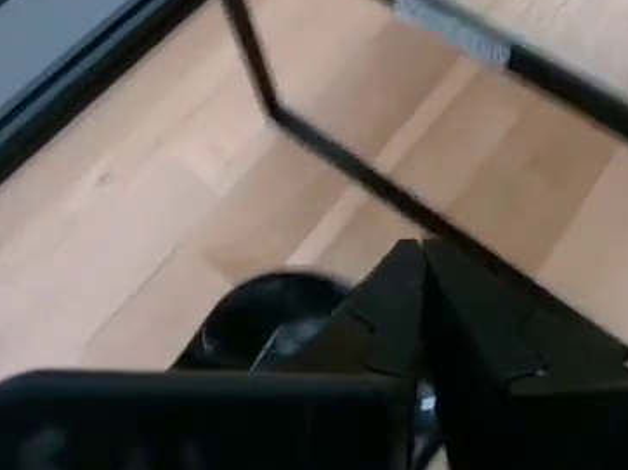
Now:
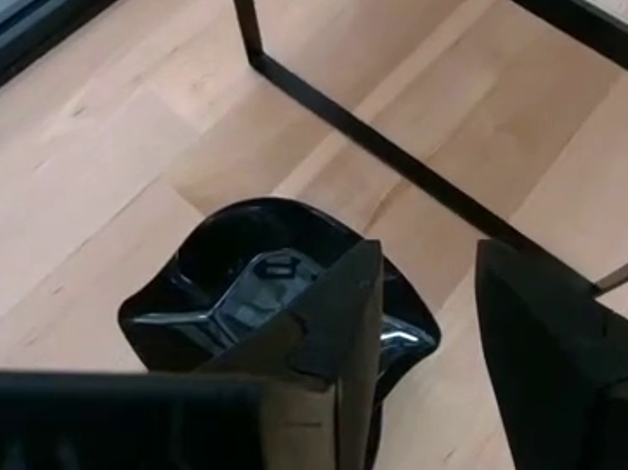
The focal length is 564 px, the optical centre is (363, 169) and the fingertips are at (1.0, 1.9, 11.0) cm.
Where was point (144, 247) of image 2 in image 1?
[172, 317]
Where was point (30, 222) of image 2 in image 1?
[59, 297]
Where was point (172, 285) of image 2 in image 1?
[199, 358]
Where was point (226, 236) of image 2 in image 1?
[248, 313]
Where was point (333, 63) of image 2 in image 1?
[350, 112]
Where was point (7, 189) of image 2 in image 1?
[36, 265]
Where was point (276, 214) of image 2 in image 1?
[297, 291]
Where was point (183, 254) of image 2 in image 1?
[207, 331]
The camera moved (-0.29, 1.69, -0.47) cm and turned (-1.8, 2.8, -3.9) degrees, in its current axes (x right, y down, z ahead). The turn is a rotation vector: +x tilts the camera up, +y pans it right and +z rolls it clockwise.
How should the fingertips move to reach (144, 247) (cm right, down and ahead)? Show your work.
Same point in image 1: (172, 317)
Lens distortion: small
Without the rotation = (172, 317) rotated by (1.8, -2.8, 3.9) degrees = (133, 286)
Disparity in y = 286 - 247 = 39 px
Pixels from centre = 286 - 169 = 117 px
Depth = (focal length * move down - pixels from centre * move ahead) / disparity = (564 * 1.69 - 117 * (-0.47)) / 39 = (953.16 - (-54.99)) / 39 = 1008.15 / 39 = 25.8 cm
Right of the camera = (x - centre x) * depth / focal length = (144 - 363) * 25.8 / 564 = -10.0 cm
Down from the camera = (y - centre y) * depth / focal length = (247 - 169) * 25.8 / 564 = 3.6 cm
From the fingertips = (right, down, depth) - fingertips = (-10.0, 3.6, 25.8) - (1.0, 1.9, 11.0) = (-11.0, 1.7, 14.8) cm
Would closing now pinch that exact spot? no
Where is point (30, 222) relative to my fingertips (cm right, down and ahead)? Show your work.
Same point in image 1: (59, 297)
Lens distortion: small
Without the rotation = (59, 297) rotated by (1.8, -2.8, 3.9) degrees = (17, 260)
Disparity in y = 260 - 222 = 38 px
Pixels from centre = 260 - 169 = 91 px
Depth = (focal length * move down - pixels from centre * move ahead) / disparity = (564 * 1.69 - 91 * (-0.47)) / 38 = (953.16 - (-42.77)) / 38 = 995.93 / 38 = 26.2 cm
Right of the camera ≈ -15.7 cm
Down from the camera ≈ 2.5 cm
From the fingertips = (right, down, depth) - fingertips = (-15.7, 2.5, 26.2) - (1.0, 1.9, 11.0) = (-16.7, 0.6, 15.2) cm
Would closing now pinch that exact spot? no
